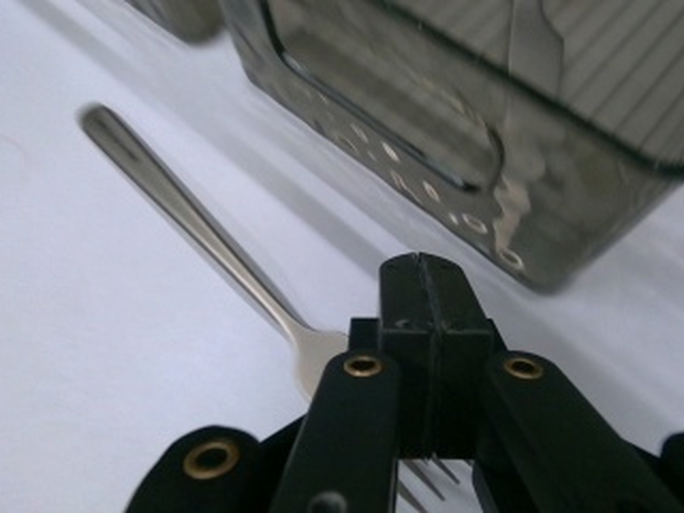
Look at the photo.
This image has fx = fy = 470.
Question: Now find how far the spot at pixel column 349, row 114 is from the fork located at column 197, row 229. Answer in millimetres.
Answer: Approx. 66 mm

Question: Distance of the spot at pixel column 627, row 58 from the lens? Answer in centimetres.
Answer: Approx. 17.7 cm

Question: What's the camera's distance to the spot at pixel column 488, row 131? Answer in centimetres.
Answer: Approx. 10.3 cm

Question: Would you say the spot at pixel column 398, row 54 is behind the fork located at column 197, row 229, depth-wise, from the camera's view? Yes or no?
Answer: No

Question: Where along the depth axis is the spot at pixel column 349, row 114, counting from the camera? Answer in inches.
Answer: Approx. 5.8 in

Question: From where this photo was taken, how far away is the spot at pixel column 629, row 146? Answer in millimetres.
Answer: Approx. 81 mm

